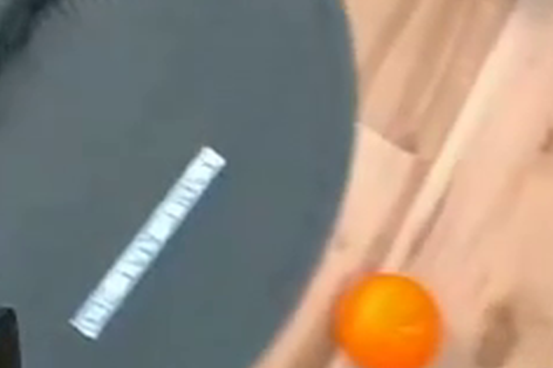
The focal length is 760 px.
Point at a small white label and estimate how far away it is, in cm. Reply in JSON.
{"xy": [144, 247], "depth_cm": 33.0}
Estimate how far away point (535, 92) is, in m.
0.377
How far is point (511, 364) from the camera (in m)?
0.348
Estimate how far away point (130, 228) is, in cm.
33.1
